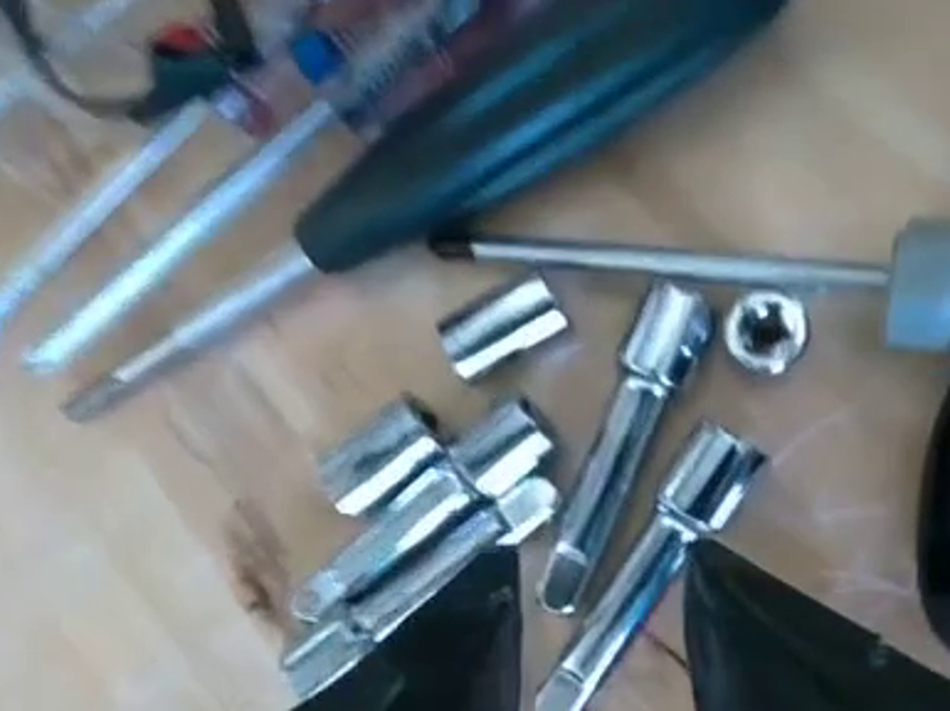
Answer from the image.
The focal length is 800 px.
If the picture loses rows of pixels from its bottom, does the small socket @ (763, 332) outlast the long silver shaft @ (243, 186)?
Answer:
no
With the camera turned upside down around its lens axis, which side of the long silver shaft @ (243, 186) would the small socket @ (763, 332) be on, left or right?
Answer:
left
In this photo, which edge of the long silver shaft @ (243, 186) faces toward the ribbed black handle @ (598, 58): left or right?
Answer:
right
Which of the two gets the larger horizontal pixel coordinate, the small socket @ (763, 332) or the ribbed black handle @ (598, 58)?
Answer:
the small socket
